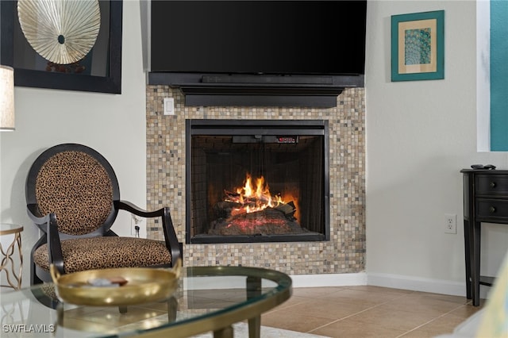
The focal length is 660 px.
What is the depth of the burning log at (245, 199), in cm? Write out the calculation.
Endpoints: (224, 196), (268, 202)
Actual size ≈ 30.1 cm
Apparent size = √((268 − 224)² + (202 − 196)²) = 44 px
Distance = focal length × actual size ÷ apparent size = 660 × 30.1 ÷ 44 = 451.5 cm
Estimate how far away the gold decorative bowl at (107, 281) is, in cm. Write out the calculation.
Endpoints: (53, 286), (179, 281)
Actual size ≈ 35.6 cm
Apparent size = √((179 − 53)² + (286 − 281)²) = 126 px
Distance = focal length × actual size ÷ apparent size = 660 × 35.6 ÷ 126 = 186.5 cm
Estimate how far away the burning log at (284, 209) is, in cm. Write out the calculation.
Endpoints: (273, 208), (296, 208)
Actual size ≈ 15.9 cm
Apparent size = 296 − 273 = 23 px
Distance = focal length × actual size ÷ apparent size = 660 × 15.9 ÷ 23 = 456.3 cm
